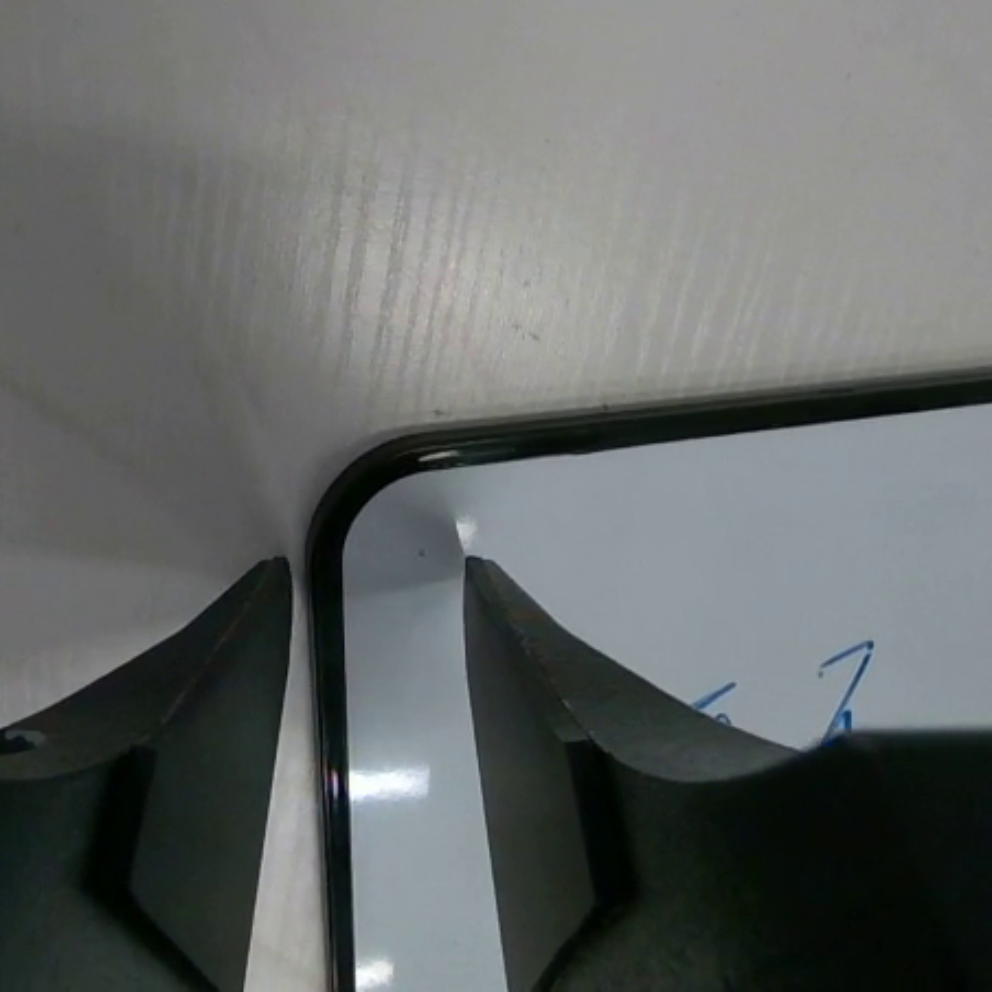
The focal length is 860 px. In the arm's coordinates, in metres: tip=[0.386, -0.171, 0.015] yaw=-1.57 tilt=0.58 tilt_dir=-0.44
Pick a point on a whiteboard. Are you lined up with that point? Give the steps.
Whiteboard: pixel (868, 573)
Going straight down, the gripper lands at: (360, 557)
Offset right in the picture: about 0.116 m
Offset up in the picture: about -0.019 m
Picture right, in the arm's axes = (cos(yaw), sin(yaw)) = (cos(-1.57), sin(-1.57)) = (0.001, -1.000)
Picture up, in the arm's axes = (-sin(yaw), cos(yaw)) = (1.000, 0.001)
Move = offset right * picture right + offset up * picture up = 0.116 * (0.001, -1.000) + (-0.019) * (1.000, 0.001) = (-0.019, -0.116) m
New position = tip + move = (0.386, -0.171) + (-0.019, -0.116) = (0.367, -0.287) m
Length of the move = sqrt((-0.019)^2 + (-0.116)^2) = 0.118 m
Lined up (within 0.02 m)? 0.118 >= 0.02, so no
